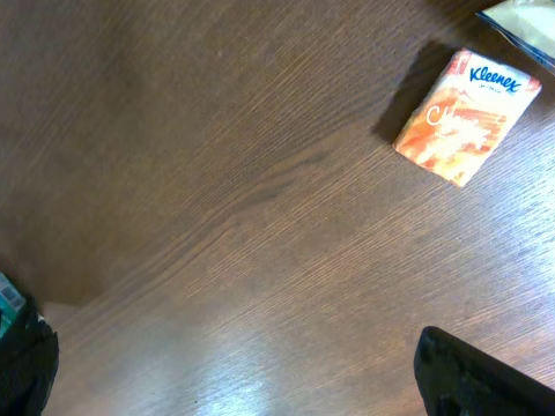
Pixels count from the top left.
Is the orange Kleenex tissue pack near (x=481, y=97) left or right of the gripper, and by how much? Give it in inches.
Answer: 6.0 inches right.
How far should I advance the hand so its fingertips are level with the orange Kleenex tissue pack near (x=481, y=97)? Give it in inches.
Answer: Around 6.7 inches.
